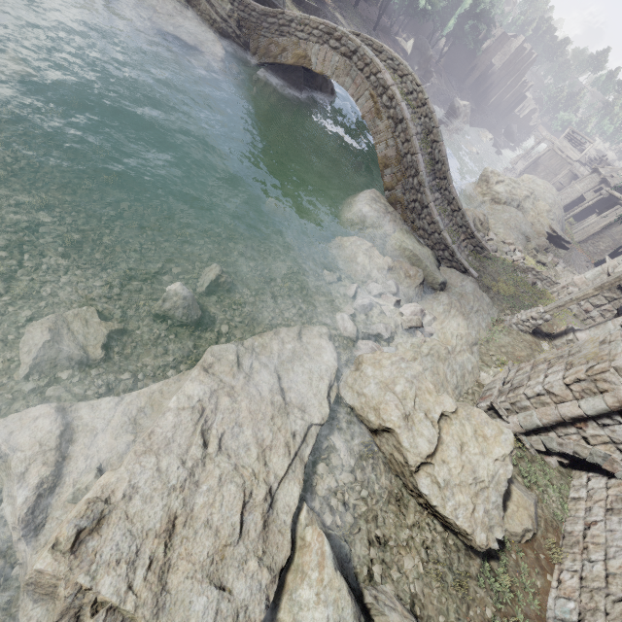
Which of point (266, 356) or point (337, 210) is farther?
point (337, 210)

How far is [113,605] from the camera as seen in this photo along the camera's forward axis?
12.7 ft

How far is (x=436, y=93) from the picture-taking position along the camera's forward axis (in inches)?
2079

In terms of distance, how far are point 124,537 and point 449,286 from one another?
13335 millimetres

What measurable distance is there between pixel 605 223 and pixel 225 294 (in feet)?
136

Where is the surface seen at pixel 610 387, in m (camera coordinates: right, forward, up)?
(6.88, 7.14, -1.75)

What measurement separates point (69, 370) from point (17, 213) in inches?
178

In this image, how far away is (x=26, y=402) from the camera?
5508 mm

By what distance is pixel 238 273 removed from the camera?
31.6ft

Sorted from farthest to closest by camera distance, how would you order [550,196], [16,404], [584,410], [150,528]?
[550,196] → [584,410] → [16,404] → [150,528]

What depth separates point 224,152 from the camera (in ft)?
42.7

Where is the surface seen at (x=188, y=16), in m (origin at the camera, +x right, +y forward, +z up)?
(-5.72, 14.48, 13.73)

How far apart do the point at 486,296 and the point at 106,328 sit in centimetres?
1448

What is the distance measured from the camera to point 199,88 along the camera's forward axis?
14172mm

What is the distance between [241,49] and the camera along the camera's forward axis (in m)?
15.6

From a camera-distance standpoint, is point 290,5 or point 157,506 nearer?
point 157,506

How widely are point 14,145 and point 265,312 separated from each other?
26.8 ft

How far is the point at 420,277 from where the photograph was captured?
12.6 meters

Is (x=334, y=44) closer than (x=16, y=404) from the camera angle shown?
No

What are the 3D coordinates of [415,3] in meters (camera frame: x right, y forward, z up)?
(13.91, 41.41, 40.95)

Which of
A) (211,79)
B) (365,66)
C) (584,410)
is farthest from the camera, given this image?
(211,79)

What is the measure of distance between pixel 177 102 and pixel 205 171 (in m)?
3.94

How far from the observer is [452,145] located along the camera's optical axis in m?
41.0
